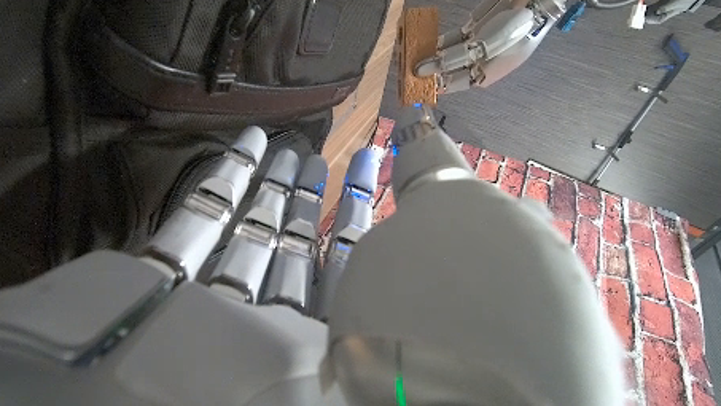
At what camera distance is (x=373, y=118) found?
39.62 inches

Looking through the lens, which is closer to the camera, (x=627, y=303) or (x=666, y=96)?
(x=627, y=303)

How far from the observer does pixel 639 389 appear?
726mm

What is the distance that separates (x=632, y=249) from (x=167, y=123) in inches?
45.18

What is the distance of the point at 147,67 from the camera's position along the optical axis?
0.140m

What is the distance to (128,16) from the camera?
129mm

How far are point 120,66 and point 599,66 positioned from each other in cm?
218.7

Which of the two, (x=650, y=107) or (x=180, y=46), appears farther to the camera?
(x=650, y=107)

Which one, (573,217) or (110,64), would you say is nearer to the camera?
(110,64)

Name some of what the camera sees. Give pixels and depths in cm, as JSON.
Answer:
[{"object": "bag", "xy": [40, 101], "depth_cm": 13.2}]

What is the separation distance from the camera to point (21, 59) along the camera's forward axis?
12.0cm

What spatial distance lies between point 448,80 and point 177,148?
0.357 meters

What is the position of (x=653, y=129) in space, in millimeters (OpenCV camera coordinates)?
(1414, -323, 1956)

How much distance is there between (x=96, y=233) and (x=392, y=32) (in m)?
0.826

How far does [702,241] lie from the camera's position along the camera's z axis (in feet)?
6.904

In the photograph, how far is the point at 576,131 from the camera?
2054 mm

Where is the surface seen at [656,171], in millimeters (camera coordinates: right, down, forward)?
(1507, -142, 2051)

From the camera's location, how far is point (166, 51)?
141mm
